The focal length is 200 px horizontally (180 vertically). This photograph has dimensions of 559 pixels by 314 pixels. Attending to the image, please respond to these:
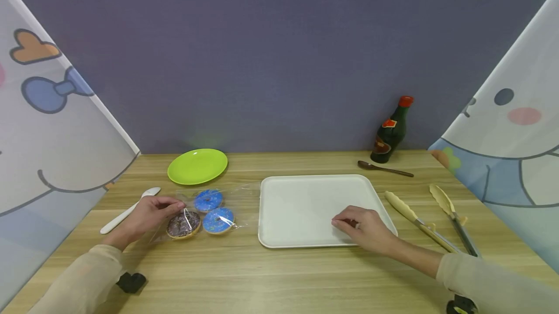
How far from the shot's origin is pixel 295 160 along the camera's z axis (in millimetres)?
646

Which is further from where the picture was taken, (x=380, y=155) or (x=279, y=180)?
(x=380, y=155)

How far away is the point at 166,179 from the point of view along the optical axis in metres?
0.581

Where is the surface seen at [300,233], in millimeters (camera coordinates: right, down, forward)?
(41, 186, 431)

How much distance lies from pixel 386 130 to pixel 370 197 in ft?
0.727

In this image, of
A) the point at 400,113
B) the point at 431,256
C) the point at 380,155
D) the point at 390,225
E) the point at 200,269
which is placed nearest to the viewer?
the point at 431,256

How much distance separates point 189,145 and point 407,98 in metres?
0.678

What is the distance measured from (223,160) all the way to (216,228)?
0.244 metres

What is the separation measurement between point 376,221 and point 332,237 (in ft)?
0.350

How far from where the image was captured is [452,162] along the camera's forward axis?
1.969 feet

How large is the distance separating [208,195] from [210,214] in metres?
0.060

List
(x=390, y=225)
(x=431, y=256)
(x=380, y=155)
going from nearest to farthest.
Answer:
(x=431, y=256), (x=390, y=225), (x=380, y=155)

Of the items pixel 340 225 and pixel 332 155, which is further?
pixel 332 155

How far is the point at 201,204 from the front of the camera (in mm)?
474

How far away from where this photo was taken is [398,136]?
56.1 centimetres

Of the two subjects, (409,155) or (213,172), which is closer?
(213,172)

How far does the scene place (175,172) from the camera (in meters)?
0.565

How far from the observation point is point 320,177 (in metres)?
0.557

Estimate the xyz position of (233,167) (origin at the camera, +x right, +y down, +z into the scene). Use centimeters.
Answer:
(-15.0, 3.5, 62.1)

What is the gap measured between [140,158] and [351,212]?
0.679 m

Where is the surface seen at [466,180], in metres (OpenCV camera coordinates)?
(0.528, 0.074, 0.561)

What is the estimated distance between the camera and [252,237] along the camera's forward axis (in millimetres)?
432

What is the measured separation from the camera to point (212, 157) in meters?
0.598
